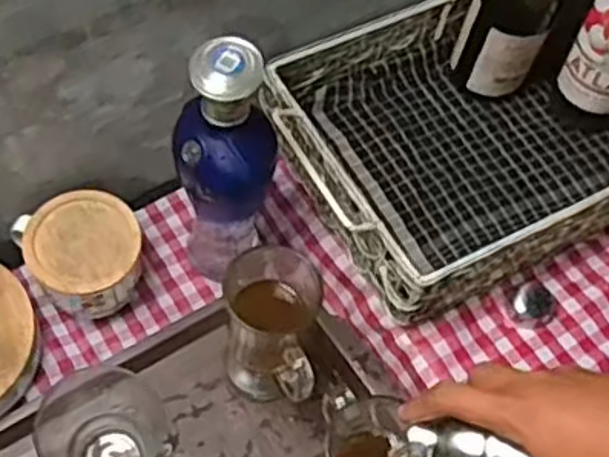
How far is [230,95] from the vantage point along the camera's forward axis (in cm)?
60.2

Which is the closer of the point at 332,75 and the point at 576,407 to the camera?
the point at 576,407

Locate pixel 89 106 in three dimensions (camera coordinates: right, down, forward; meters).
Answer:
(-0.176, -0.100, 0.705)

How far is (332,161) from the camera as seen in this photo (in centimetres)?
72.4

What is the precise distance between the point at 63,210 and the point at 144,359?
0.149 metres

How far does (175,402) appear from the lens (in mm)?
737

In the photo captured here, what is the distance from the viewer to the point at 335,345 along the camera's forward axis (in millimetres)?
762

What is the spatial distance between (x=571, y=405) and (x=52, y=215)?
45.6 centimetres

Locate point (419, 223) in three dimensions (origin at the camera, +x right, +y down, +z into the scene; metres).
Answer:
(0.103, -0.005, 0.793)

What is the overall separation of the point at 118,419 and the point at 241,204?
0.200 metres

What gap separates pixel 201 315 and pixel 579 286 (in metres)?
0.331

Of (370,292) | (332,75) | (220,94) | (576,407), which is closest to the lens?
(576,407)

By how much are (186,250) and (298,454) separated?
217 mm

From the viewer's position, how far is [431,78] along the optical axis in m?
0.876

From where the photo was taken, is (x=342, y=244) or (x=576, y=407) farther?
(x=342, y=244)

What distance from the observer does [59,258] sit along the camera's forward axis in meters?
0.718

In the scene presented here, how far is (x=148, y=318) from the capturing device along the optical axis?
0.777 meters

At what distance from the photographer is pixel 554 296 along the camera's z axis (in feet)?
2.498

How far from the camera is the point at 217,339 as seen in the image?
0.762 meters

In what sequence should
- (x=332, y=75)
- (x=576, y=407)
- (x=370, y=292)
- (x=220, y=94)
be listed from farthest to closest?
(x=332, y=75), (x=370, y=292), (x=220, y=94), (x=576, y=407)

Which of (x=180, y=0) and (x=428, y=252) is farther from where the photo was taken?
(x=428, y=252)

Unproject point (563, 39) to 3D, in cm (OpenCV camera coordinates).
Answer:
(24.0, -17.6, 83.5)

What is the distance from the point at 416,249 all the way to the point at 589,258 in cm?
15.3
